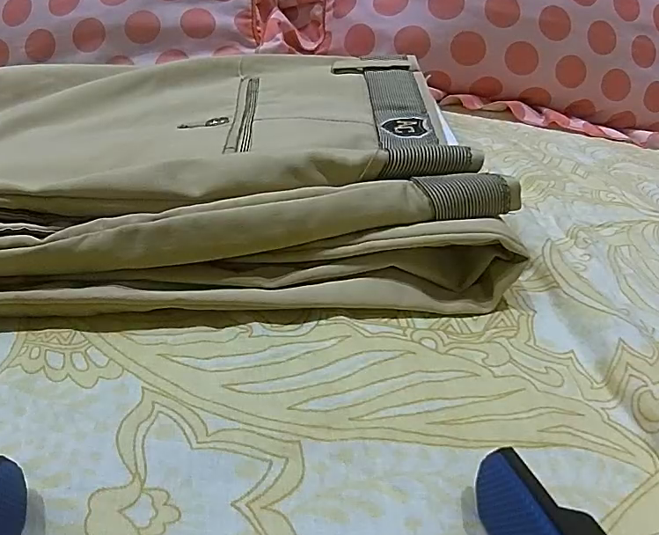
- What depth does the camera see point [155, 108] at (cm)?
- 28.0 centimetres.
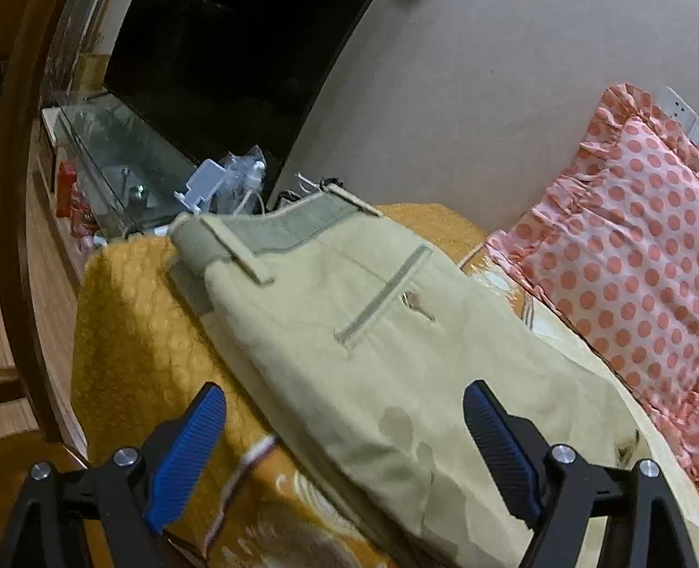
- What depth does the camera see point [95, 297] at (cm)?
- 14.8 centimetres.
